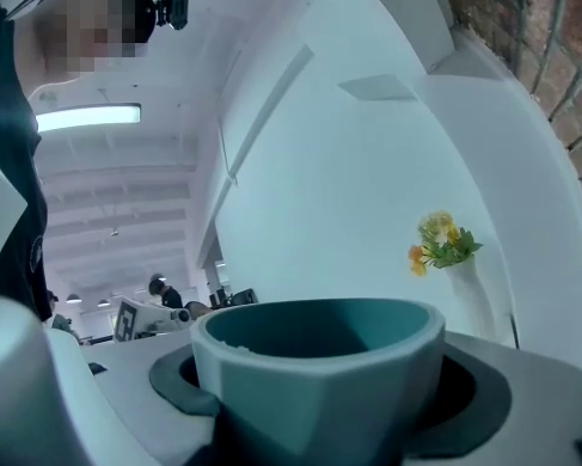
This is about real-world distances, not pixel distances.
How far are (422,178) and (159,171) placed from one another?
136.57 inches

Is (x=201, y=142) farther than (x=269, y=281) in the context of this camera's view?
Yes

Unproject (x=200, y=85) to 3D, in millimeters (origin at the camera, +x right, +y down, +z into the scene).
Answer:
(-1042, -1564, 1563)

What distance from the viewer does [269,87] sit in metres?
0.923

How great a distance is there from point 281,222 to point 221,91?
66.54 inches

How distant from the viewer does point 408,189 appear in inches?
18.51

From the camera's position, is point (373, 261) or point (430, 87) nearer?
point (430, 87)

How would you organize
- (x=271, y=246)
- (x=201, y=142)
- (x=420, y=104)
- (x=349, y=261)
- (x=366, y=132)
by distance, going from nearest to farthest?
(x=420, y=104) < (x=366, y=132) < (x=349, y=261) < (x=271, y=246) < (x=201, y=142)

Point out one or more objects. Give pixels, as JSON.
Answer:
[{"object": "teal cup", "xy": [318, 394]}]

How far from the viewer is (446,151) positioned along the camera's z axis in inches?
13.88

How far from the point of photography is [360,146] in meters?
0.584

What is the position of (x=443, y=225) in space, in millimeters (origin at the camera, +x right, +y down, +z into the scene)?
(312, -15, 291)

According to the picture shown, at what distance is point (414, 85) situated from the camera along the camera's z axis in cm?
28.8

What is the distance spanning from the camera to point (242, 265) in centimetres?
170.7

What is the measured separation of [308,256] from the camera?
90.1 cm

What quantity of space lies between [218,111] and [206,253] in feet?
8.855

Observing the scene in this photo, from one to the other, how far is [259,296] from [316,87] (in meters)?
1.496

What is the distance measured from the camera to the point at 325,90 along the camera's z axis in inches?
26.10
